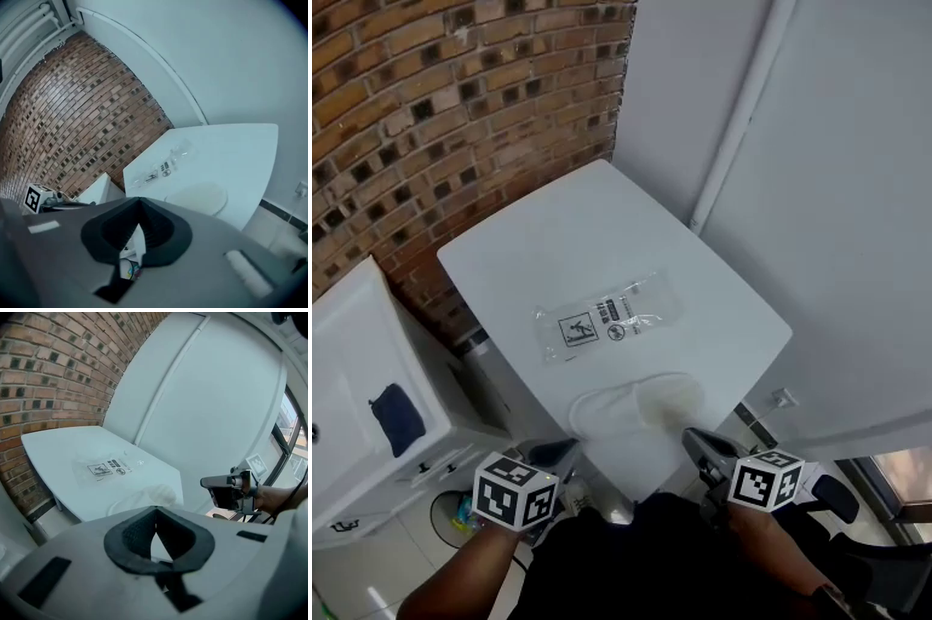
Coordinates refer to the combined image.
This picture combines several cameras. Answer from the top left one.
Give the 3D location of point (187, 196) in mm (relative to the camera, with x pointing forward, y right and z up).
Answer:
(253, 103, -125)

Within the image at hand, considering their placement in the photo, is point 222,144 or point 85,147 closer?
point 222,144

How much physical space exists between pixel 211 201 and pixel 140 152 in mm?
762

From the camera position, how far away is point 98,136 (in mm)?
729

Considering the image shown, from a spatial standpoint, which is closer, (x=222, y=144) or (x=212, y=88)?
(x=222, y=144)

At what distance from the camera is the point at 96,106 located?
0.663 m

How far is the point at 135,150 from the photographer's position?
0.873 m

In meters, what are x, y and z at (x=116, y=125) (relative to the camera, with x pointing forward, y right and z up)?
(0.764, -0.338, 0.257)

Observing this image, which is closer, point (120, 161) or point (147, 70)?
point (147, 70)

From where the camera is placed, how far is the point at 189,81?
1.411 feet

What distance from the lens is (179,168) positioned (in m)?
0.376

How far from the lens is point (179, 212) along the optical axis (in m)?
0.076

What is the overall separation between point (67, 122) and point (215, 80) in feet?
3.667

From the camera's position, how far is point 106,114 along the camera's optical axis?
71.1 centimetres

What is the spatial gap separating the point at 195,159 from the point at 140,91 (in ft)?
2.614

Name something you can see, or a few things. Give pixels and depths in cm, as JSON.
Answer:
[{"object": "slipper", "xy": [197, 197], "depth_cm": 23.2}]

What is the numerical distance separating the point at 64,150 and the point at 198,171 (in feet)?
3.505

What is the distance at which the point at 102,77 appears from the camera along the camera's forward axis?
0.618 meters
